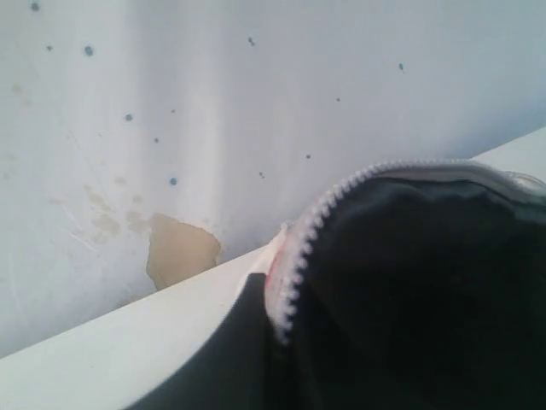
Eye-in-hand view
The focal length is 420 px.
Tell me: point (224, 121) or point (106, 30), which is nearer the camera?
point (106, 30)
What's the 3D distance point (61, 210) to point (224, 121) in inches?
9.5
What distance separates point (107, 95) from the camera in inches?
19.6
